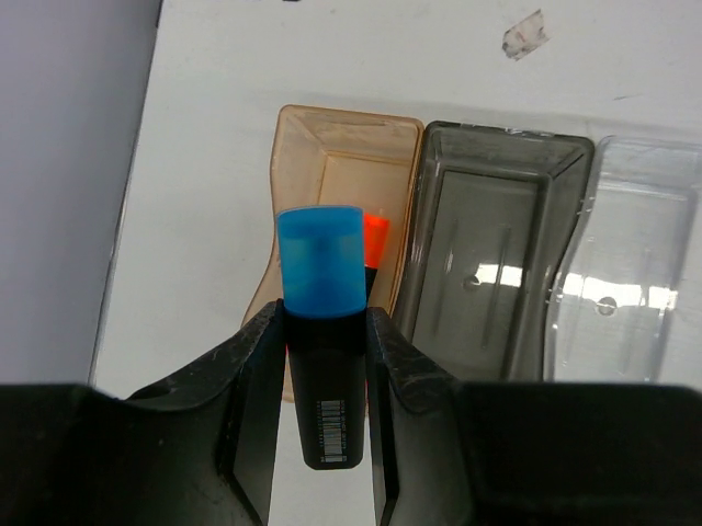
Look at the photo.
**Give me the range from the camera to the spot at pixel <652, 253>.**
Approximately 25.1 centimetres.

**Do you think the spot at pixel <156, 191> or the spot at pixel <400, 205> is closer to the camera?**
The spot at pixel <400, 205>.

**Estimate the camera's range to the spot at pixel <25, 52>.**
Approximately 28.5 centimetres.

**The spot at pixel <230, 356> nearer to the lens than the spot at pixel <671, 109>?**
Yes.

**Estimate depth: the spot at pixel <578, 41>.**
Approximately 26.2 centimetres.

